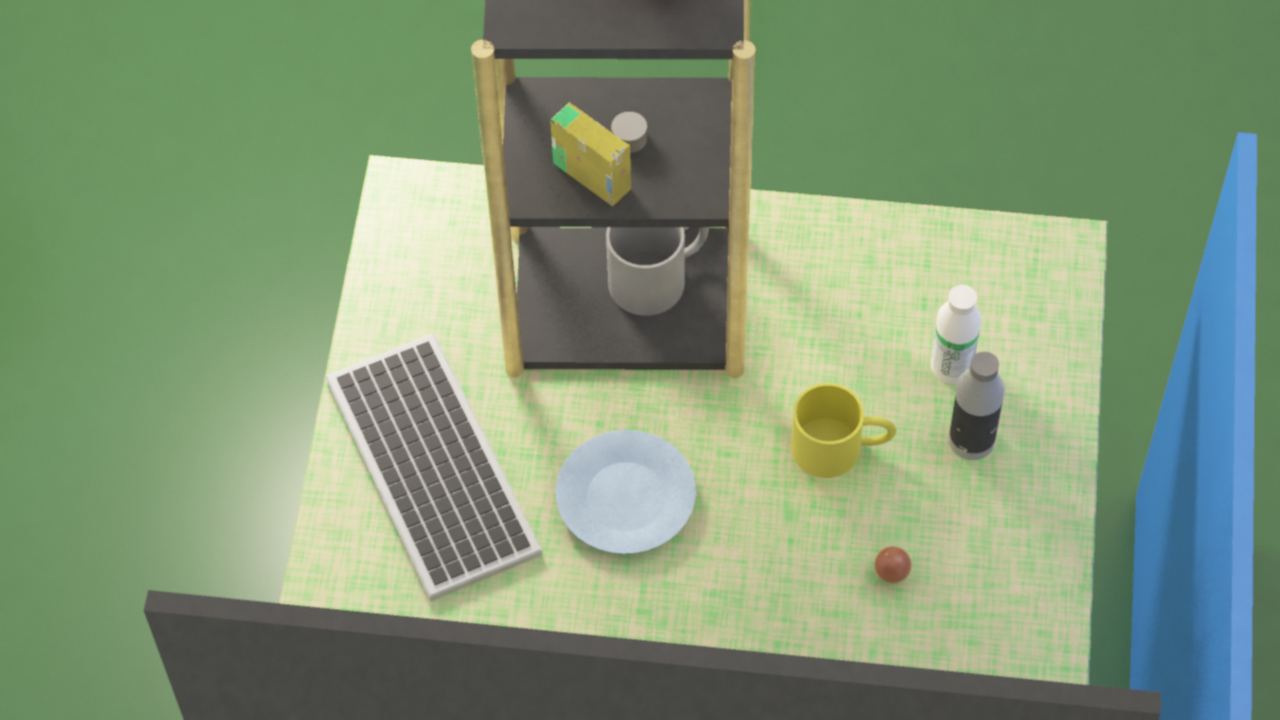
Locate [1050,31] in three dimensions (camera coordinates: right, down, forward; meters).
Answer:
(0.606, -0.485, 4.248)

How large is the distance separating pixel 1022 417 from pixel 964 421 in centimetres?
11.6

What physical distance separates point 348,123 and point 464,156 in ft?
0.59

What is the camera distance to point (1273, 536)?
3.81 metres

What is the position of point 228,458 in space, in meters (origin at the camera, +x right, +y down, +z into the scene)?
(-0.557, 0.133, 3.896)

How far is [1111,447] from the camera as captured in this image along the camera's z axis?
12.748ft

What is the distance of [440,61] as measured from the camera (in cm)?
423.5

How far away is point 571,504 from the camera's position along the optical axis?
3.10 metres

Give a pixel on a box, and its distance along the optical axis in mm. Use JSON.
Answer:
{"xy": [591, 154], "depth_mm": 2899}

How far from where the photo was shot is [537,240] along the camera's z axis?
327.0cm

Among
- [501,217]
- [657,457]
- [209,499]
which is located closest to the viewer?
[501,217]

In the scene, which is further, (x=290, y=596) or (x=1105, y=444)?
(x=1105, y=444)

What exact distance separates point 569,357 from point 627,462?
0.14 metres

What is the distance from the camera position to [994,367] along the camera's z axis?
9.857ft

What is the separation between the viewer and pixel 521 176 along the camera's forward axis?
9.742 feet

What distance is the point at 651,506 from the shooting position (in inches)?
122.24

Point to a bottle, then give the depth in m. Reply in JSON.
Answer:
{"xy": [956, 335], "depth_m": 3.098}

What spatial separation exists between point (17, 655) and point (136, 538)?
0.22m
